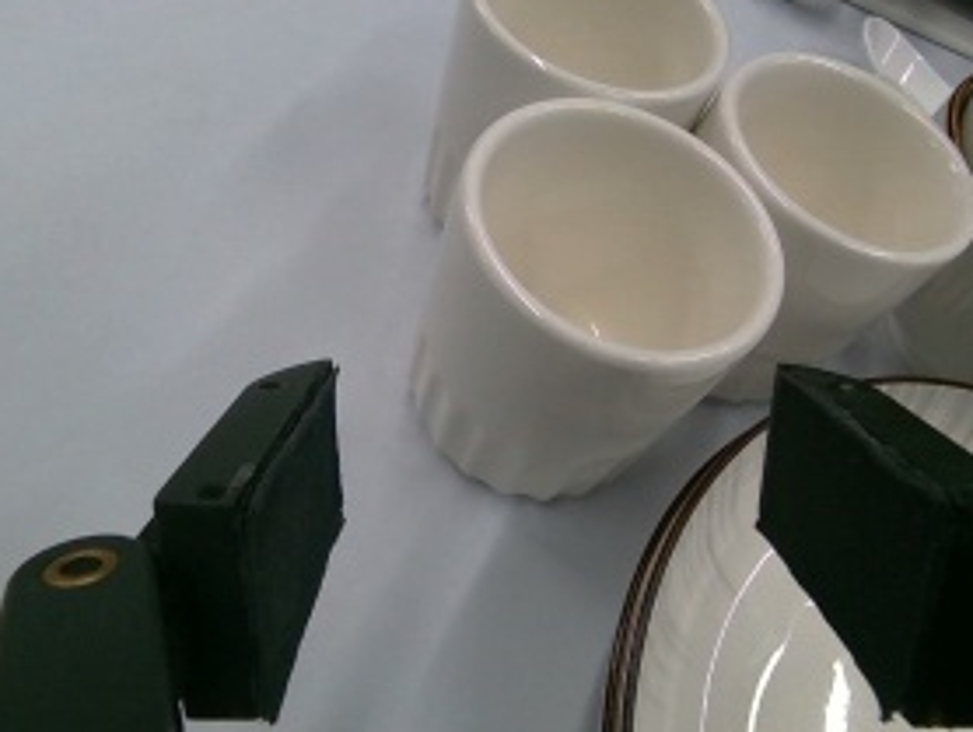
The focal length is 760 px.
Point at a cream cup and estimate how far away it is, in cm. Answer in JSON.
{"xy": [603, 302], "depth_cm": 19.2}
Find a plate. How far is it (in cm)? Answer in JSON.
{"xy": [740, 705], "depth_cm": 15.6}
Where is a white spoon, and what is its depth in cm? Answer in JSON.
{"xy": [897, 57], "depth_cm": 28.7}
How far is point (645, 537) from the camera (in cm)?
18.5
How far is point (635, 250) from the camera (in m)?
0.176
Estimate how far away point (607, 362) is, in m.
0.124
